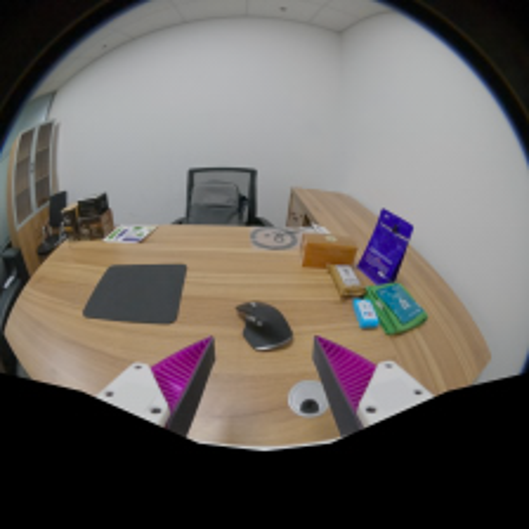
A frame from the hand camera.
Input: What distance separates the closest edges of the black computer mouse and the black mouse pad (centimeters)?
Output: 12.3
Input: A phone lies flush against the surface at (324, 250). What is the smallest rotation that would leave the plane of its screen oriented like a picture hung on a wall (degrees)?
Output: 3
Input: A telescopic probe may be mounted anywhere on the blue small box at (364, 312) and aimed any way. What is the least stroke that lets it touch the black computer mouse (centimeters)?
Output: 15.8
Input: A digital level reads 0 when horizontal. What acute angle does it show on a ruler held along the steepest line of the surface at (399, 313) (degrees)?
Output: 9
